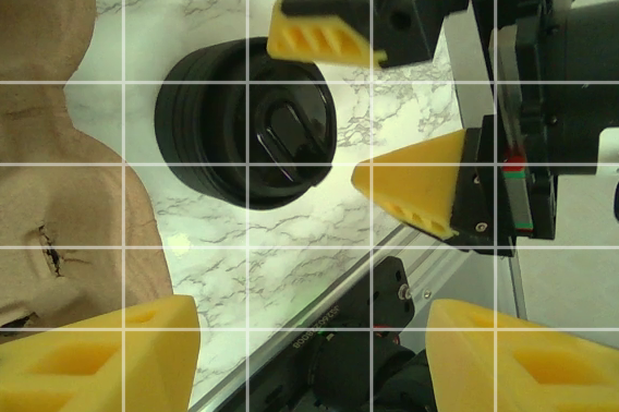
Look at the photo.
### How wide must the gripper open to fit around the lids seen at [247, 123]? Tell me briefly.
roughly 9.6 cm

